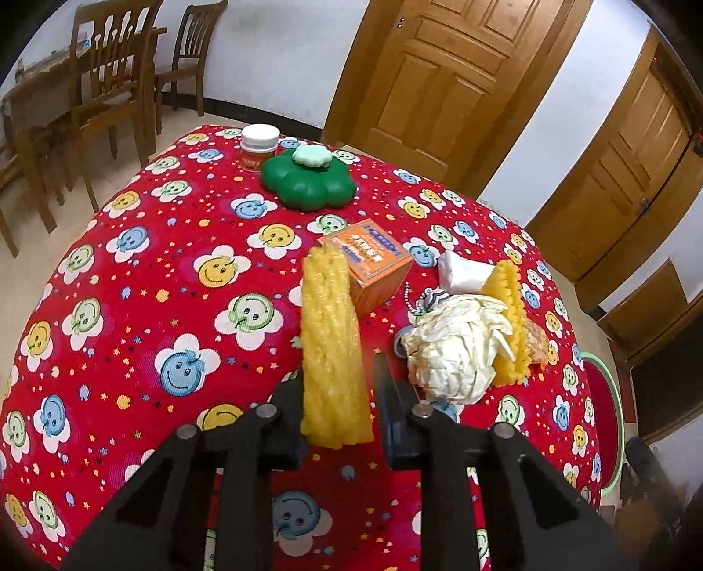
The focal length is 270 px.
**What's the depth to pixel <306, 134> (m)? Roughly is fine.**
1.45 metres.

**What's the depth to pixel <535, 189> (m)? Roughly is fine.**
1.16 metres.

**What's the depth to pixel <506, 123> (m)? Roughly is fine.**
1.03 metres.

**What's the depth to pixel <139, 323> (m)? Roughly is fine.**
0.13 metres.

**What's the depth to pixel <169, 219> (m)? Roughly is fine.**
0.18 metres.

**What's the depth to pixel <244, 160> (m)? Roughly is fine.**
0.24 metres.

